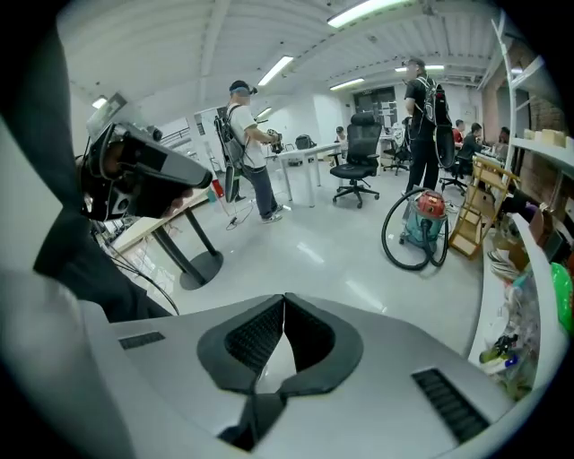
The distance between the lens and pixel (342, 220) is 1.51 meters.
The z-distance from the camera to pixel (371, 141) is 1.41 meters.
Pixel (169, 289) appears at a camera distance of 1.20 meters.
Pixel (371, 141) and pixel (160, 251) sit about 3.79 meters from each other.
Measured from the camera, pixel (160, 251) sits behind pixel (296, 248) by 0.64 meters.
